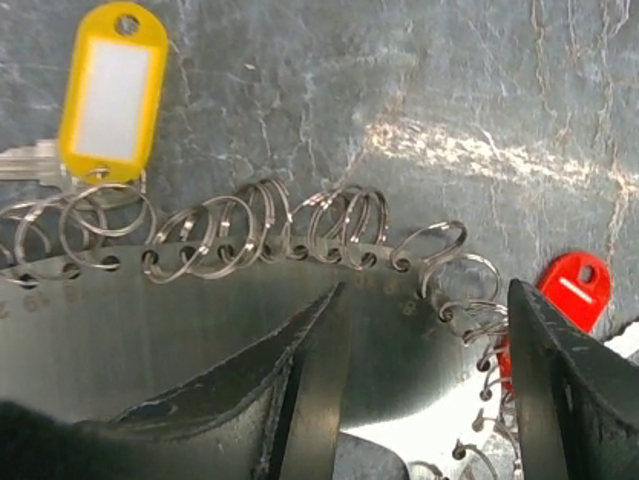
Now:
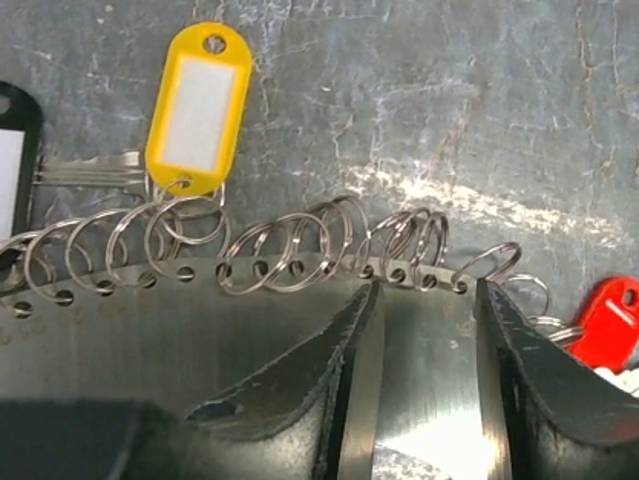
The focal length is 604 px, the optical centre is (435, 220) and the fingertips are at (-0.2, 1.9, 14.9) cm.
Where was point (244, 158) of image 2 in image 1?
[165, 144]
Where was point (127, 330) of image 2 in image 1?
[54, 322]
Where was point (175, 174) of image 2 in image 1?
[91, 163]
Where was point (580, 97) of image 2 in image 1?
[531, 61]
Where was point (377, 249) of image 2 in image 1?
[301, 227]
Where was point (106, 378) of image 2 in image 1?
[35, 371]
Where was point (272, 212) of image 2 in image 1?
[197, 198]
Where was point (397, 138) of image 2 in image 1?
[329, 115]
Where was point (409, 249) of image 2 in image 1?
[345, 230]
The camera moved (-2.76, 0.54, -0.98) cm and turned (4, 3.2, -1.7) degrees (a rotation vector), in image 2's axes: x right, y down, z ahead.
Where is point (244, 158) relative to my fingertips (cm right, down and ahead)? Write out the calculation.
Same point in image 1: (165, 144)
Lens distortion: small
Corrected for the turn = (165, 144) rotated by (-4, -3.2, 1.7) degrees = (127, 176)
Parallax in x = 127 − 244 = -117 px
Pixels from centre = 127 − 435 = -308 px
Depth = (focal length × move right − pixels from centre × move ahead) / parallax = (604 × (-2.76) − (-308) × (-0.98)) / (-117) = (-1667.04 − 301.84) / (-117) = -1968.88 / (-117) = 16.8 cm
Right of the camera = (x − centre x) × depth / focal length = (244 − 435) × 16.8 / 604 = -5.3 cm
Down from the camera = (y − centre y) × depth / focal length = (158 − 220) × 16.8 / 604 = -1.7 cm
From the fingertips = (right, down, depth) − fingertips = (-5.3, -1.7, 16.8) − (-0.2, 1.9, 14.9) = (-5.1, -3.6, 1.9) cm
Between the fingers? no
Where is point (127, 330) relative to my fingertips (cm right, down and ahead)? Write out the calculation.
Same point in image 1: (54, 322)
Lens distortion: small
Corrected for the turn = (54, 322) rotated by (-4, -3.2, 1.7) degrees = (-5, 358)
Parallax in x = -5 − 127 = -132 px
Pixels from centre = -5 − 435 = -440 px
Depth = (focal length × move right − pixels from centre × move ahead) / parallax = (604 × (-2.76) − (-440) × (-0.98)) / (-132) = (-1667.04 − 431.2) / (-132) = -2098.24 / (-132) = 15.9 cm
Right of the camera = (x − centre x) × depth / focal length = (127 − 435) × 15.9 / 604 = -8.1 cm
Down from the camera = (y − centre y) × depth / focal length = (330 − 220) × 15.9 / 604 = 2.9 cm
From the fingertips = (right, down, depth) − fingertips = (-8.1, 2.9, 15.9) − (-0.2, 1.9, 14.9) = (-7.9, 1.0, 1.0) cm
Between the fingers? no
